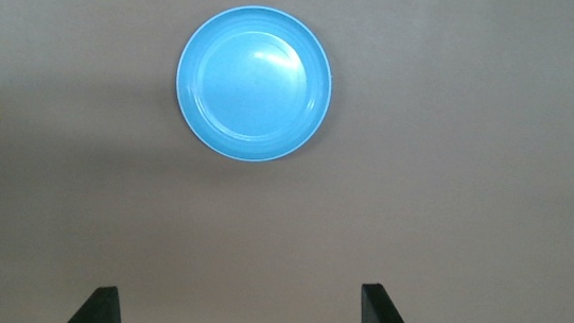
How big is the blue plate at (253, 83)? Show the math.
True span ≈ 20.0 cm
Edge pixels: (175, 84), (332, 84)
Span in pixels = 332 − 175 = 157 px
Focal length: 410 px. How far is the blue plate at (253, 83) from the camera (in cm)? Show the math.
Depth = focal length × true span / span in pixels = 410 × 20.0 / 157 = 52.2 cm
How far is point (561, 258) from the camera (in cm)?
58.1
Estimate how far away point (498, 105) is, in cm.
54.4
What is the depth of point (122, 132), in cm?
56.2
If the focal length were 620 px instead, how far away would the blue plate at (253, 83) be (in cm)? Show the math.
Depth = focal length × true span / span in pixels = 620 × 20.0 / 157 = 79.0 cm
